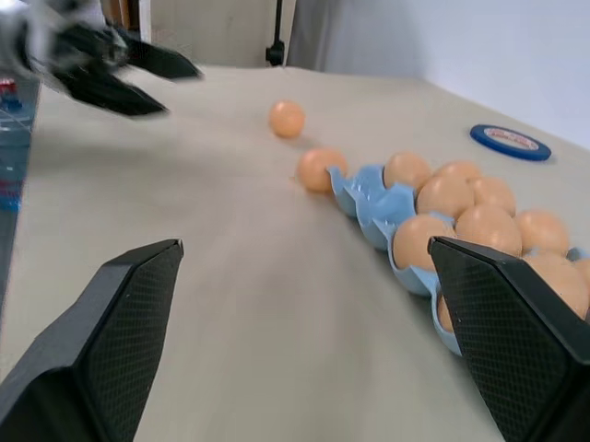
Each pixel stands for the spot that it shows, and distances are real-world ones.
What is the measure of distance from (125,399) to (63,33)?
287 millimetres

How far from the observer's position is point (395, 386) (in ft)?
0.595

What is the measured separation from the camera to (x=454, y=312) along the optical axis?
91 mm

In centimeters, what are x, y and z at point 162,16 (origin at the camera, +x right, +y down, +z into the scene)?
(-37.2, -59.2, 105.5)

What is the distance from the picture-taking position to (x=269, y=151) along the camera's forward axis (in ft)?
1.303

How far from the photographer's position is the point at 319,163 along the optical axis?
0.318m

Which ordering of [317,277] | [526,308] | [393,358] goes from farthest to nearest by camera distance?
[317,277]
[393,358]
[526,308]

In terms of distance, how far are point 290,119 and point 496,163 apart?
292 millimetres

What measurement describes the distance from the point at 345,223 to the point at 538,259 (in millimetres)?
135

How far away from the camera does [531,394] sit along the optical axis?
2.52 inches

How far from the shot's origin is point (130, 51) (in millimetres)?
321

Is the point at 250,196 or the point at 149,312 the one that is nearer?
the point at 149,312

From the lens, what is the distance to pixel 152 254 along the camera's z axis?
0.083 meters

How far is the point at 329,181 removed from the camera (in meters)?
0.321

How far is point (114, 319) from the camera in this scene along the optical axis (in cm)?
6.4

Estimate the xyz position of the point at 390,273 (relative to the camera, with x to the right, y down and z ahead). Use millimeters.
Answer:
(69, 37, 255)

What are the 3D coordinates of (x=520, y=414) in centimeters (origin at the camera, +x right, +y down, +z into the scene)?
(4.2, 3.6, 6.7)

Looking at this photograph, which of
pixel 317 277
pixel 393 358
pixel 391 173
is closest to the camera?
pixel 393 358

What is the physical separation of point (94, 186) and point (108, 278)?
0.249m

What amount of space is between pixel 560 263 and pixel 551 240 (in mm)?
50

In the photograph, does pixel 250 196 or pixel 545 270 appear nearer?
pixel 545 270

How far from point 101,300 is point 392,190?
25.1cm
